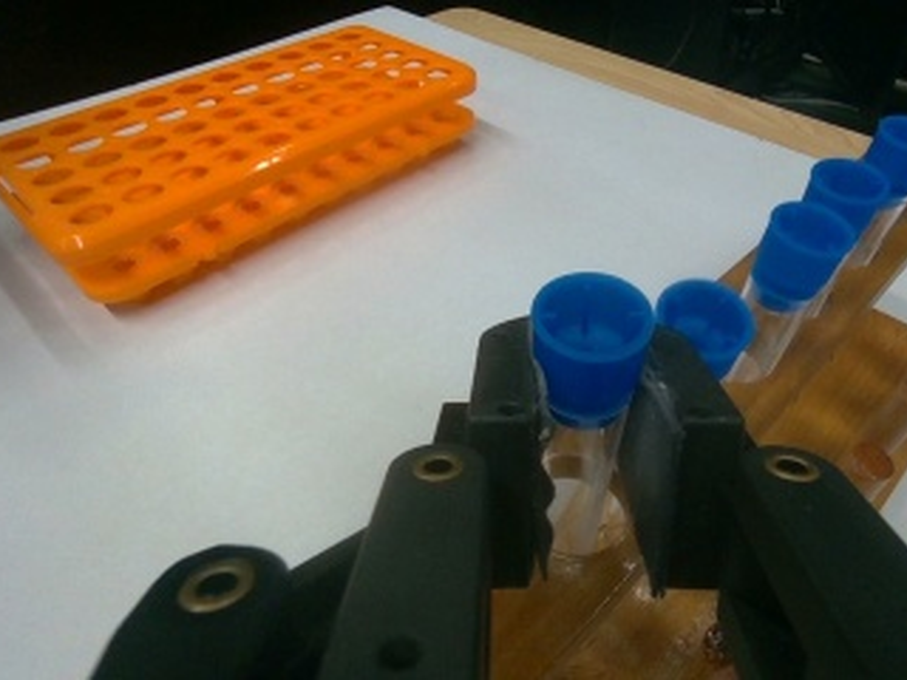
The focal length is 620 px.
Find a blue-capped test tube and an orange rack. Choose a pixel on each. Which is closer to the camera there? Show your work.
Blue-capped test tube: pixel (590, 313), depth ≈ 8.7 cm
Orange rack: pixel (174, 171), depth ≈ 29.0 cm
Compare the depths: 8.7 < 29.0
Closer to the camera: blue-capped test tube
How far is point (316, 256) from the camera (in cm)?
32.0
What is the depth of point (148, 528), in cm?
21.2
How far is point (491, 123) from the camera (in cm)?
42.3
